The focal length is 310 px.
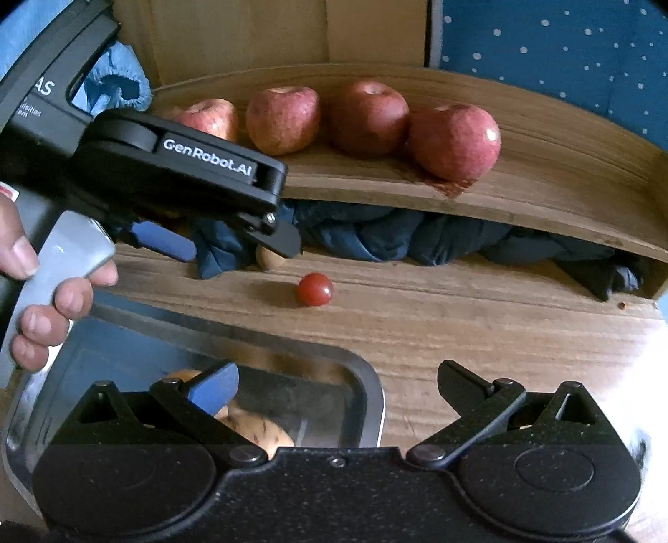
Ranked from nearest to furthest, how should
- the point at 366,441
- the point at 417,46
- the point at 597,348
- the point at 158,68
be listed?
the point at 366,441 → the point at 597,348 → the point at 417,46 → the point at 158,68

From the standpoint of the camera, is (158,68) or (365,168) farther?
(158,68)

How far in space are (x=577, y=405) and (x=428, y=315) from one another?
0.14 m

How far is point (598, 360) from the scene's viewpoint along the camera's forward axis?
17.5 cm

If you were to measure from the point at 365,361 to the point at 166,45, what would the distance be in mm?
367

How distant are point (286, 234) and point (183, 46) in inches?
10.63

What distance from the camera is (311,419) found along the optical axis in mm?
168

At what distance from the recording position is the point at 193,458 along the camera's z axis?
51mm

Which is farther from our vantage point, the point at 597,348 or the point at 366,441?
the point at 597,348

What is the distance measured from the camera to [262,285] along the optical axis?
234 millimetres

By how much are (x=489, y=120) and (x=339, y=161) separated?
0.12 meters

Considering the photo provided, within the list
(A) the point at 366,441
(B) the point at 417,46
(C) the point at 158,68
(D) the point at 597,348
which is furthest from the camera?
(C) the point at 158,68

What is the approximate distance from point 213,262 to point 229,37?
0.23m

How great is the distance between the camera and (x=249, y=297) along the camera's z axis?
227 millimetres

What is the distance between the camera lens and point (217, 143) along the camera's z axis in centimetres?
9.5

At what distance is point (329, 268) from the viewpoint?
0.799 ft

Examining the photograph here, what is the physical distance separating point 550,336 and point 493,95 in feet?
0.67

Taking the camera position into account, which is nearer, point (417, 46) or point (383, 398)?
point (383, 398)

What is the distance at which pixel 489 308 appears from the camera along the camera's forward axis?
21.3 cm

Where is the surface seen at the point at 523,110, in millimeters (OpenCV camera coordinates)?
(168, -158, 210)

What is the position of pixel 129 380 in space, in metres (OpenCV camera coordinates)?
(-0.143, 0.064, 0.179)

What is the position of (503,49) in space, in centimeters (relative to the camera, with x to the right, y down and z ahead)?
(14.5, -20.5, 18.1)

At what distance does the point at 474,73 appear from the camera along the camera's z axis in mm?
208
